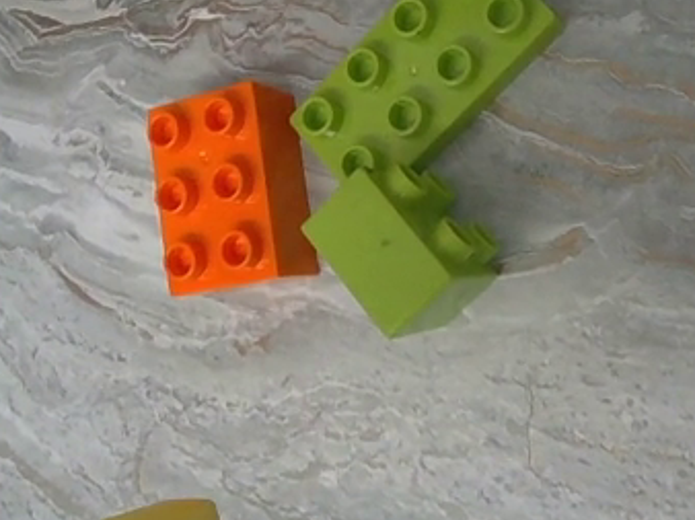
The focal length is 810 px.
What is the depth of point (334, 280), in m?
0.203
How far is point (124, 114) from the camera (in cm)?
22.7
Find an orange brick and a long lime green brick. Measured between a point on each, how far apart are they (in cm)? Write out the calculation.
Orange brick: pixel (227, 153), depth ≈ 19.2 cm
Long lime green brick: pixel (436, 60), depth ≈ 18.0 cm
Difference across the image ≈ 5.4 cm
Depth difference = 19.2 - 18.0 = 1.2 cm
Distance = √(difference across the image² + depth difference²) = √(5.4² + 1.2²) = 5.5 cm
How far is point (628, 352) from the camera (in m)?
0.178
